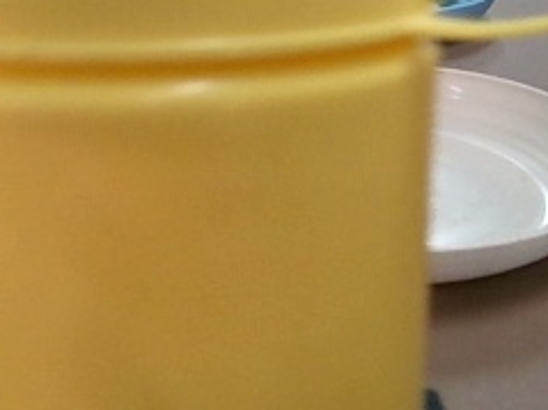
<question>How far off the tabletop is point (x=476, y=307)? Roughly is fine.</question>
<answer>Roughly 0 inches.</answer>
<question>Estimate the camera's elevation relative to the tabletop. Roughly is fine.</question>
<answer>Roughly 7 inches.</answer>
